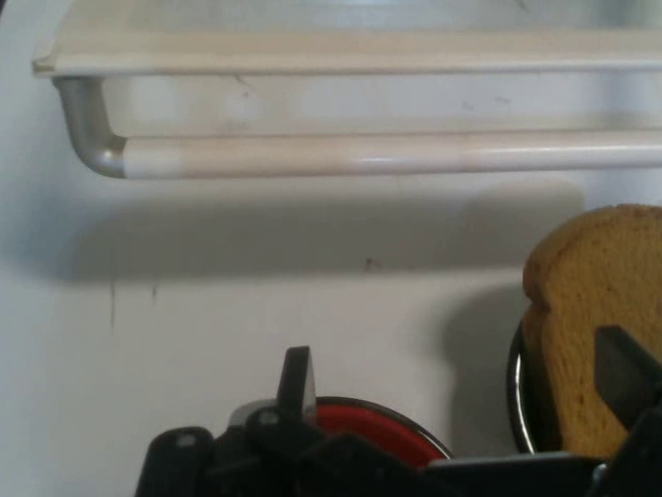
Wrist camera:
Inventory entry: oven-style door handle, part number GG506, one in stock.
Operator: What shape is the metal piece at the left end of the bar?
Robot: A curved elbow.
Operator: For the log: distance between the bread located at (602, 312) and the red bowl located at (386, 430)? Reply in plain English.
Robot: They're about 0.115 meters apart.
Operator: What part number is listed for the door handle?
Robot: GG506
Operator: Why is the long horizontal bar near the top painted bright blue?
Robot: It isn't blue; it's white or cream.
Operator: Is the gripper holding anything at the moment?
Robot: No, it doesn't appear to be holding anything.
